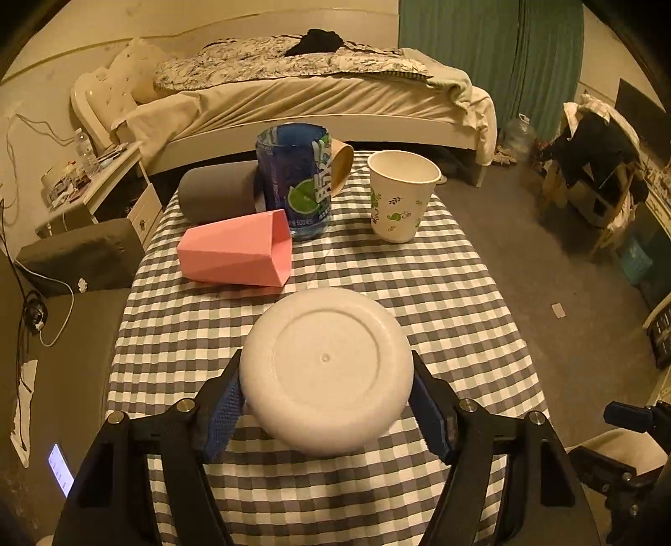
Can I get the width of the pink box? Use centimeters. 5.5
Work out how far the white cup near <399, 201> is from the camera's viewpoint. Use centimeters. 21.9
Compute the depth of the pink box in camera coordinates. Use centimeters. 18.8
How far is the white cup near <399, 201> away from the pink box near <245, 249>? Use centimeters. 14.0
